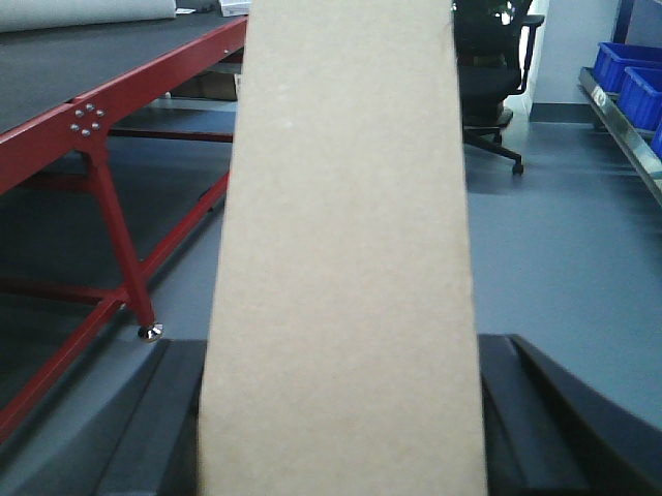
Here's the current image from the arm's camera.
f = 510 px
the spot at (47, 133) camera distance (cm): 115
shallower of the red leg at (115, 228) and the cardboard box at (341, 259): cardboard box
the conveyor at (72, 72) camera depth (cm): 146
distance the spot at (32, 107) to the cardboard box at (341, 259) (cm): 136
